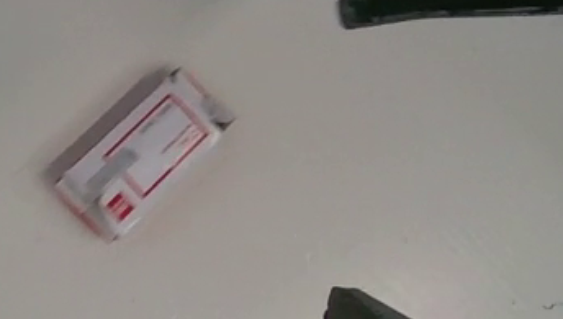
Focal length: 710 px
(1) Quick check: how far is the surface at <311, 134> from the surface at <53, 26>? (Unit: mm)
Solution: 134 mm
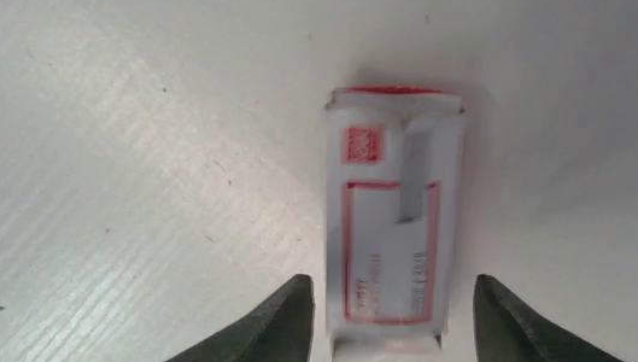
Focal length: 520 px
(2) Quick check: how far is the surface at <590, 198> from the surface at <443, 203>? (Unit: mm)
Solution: 52 mm
